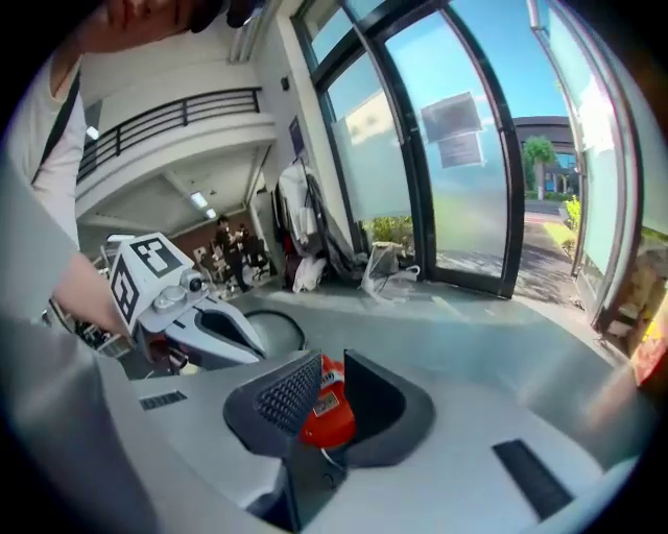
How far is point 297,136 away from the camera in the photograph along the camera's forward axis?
5.304ft

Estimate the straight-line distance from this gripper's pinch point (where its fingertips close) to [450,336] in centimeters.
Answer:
104.9

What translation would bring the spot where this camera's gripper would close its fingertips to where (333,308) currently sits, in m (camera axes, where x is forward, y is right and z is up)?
(1.297, -0.012, -0.306)

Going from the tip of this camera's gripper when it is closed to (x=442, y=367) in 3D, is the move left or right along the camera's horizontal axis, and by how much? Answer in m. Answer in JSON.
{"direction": "right", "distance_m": 0.558}

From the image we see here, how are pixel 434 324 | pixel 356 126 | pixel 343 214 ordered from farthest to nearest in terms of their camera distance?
pixel 343 214
pixel 356 126
pixel 434 324

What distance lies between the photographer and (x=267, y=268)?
387.3cm

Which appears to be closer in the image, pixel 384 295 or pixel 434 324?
pixel 434 324

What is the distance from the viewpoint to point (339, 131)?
150.4cm

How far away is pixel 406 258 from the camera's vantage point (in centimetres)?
162.5

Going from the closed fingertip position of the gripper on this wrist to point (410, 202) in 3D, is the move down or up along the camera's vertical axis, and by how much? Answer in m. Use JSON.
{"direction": "up", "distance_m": 0.642}

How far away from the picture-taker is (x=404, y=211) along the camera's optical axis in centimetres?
139.7

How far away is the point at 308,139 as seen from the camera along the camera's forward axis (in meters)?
1.507

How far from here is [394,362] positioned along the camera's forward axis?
0.763 m

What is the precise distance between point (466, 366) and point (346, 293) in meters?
1.180

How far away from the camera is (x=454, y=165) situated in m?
0.876

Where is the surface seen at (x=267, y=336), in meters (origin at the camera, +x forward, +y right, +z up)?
(1.209, -0.574, -0.572)

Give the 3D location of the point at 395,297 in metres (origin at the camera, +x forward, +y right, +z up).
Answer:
(1.307, 0.518, -0.253)

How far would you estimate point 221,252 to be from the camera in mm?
2625

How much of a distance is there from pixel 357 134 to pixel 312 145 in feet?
1.702

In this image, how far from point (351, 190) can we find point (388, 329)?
1.596 meters

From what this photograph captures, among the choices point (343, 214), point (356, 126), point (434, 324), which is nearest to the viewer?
point (434, 324)

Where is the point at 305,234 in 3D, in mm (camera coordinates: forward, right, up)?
(1706, -337, 387)

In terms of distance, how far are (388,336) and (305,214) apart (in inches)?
54.84

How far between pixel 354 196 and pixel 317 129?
0.940 meters

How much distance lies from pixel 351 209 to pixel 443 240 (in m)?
1.155

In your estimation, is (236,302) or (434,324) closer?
(434,324)
